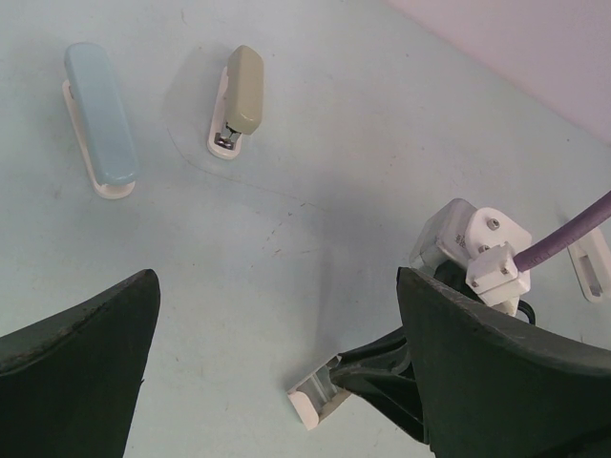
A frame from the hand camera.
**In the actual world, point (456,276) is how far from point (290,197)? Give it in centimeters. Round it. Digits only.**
22

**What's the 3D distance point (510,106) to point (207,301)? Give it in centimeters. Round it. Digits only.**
60

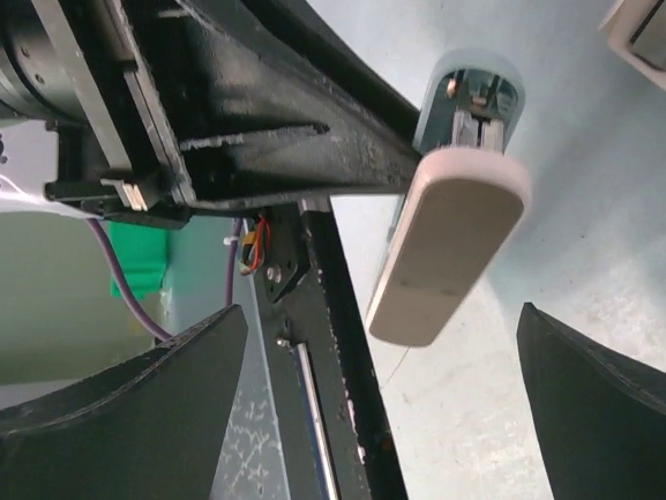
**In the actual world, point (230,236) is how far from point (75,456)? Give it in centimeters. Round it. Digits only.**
48

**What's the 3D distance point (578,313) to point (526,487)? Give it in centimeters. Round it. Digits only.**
8

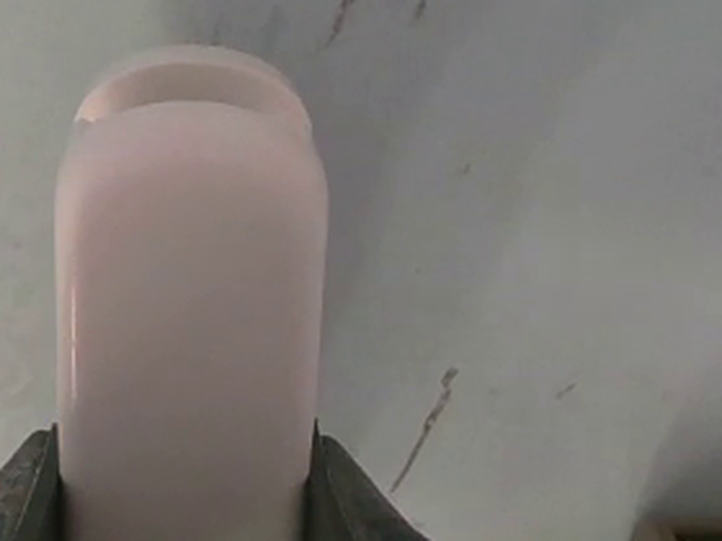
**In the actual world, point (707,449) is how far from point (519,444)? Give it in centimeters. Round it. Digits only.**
3

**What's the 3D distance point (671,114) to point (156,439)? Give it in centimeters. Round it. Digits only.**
9

